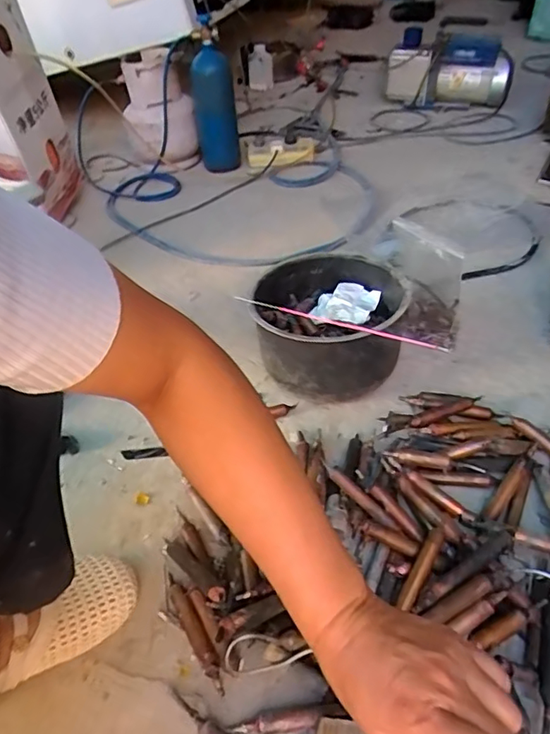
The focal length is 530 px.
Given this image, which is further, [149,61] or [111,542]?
[149,61]

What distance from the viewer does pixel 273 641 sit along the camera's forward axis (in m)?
0.52

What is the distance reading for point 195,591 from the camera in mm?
573

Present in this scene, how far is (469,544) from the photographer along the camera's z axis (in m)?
0.59

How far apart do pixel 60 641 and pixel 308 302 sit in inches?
22.92

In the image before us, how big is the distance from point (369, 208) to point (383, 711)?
1.10 m

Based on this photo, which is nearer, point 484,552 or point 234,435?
point 234,435

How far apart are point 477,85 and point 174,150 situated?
0.93m

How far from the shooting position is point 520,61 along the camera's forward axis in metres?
1.91

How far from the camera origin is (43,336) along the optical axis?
0.819ft

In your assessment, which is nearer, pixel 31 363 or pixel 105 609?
pixel 31 363

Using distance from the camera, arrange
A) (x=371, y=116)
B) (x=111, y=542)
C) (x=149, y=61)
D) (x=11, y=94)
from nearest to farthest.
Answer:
(x=111, y=542), (x=11, y=94), (x=149, y=61), (x=371, y=116)

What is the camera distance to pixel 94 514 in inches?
26.63

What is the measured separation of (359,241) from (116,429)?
64.6cm

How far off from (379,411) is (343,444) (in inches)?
2.97

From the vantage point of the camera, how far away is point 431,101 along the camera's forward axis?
1.66 meters

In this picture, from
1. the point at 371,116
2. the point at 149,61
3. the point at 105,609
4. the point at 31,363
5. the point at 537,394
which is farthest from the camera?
the point at 371,116

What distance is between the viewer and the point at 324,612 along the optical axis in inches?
13.16

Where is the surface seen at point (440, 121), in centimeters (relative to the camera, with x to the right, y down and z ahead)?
(50.5, -74.8, 161.2)

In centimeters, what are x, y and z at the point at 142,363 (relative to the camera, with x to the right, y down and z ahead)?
(-8.2, -0.2, 32.4)

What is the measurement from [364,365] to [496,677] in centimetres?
46.0

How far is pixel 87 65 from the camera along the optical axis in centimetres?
140.7

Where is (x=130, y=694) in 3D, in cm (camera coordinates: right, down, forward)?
(-14.2, 32.2, 52.0)
